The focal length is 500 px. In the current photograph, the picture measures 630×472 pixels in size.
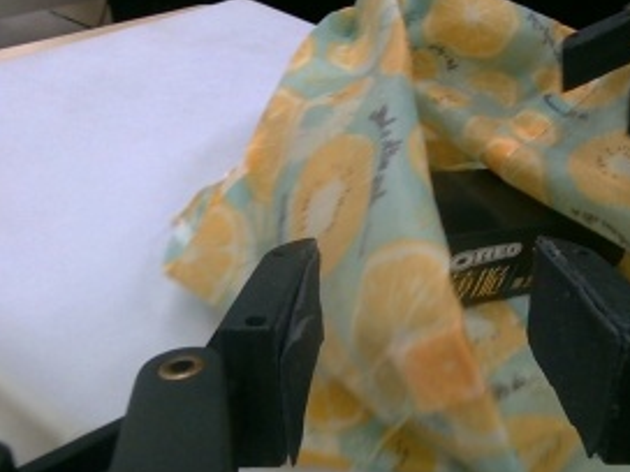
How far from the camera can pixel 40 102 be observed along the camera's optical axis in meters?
0.36

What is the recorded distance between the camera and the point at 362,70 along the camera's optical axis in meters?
0.21

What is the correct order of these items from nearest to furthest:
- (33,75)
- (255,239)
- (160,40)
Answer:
(255,239) < (33,75) < (160,40)

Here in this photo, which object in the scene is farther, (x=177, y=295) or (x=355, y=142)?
(x=177, y=295)

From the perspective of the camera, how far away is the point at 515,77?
0.27 meters

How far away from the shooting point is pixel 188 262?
0.21 meters

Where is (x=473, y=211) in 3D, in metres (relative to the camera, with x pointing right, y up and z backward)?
(0.075, 0.011, -0.230)

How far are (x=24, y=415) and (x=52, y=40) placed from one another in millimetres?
381

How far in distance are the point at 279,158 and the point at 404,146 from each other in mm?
64

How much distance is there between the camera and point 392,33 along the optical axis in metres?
0.19

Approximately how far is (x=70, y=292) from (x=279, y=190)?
0.12m

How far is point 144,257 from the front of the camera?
0.877 feet

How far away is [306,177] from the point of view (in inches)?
7.09

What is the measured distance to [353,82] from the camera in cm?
20.4

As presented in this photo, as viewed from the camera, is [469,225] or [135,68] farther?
[135,68]

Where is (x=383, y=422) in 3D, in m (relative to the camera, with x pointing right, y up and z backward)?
(0.026, -0.071, -0.189)

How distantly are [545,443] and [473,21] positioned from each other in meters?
0.20

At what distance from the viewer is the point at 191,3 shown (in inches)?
55.01

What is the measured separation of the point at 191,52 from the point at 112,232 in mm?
234

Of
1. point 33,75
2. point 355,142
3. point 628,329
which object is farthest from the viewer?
point 33,75

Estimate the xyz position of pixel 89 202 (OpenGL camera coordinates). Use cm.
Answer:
(-12.3, 1.8, -29.4)

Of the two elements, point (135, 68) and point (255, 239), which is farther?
point (135, 68)

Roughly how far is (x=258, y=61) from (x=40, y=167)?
0.21 metres
